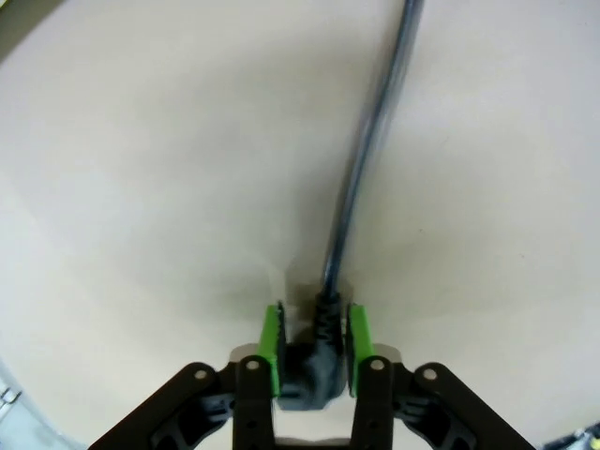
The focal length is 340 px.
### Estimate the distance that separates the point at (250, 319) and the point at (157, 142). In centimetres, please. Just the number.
10.1

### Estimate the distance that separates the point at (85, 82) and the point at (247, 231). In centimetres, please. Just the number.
11.2

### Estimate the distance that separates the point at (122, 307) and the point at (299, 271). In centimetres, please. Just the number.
12.0

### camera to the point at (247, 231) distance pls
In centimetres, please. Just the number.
15.2

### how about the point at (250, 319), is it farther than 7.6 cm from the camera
Yep

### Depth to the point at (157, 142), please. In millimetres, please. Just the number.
141

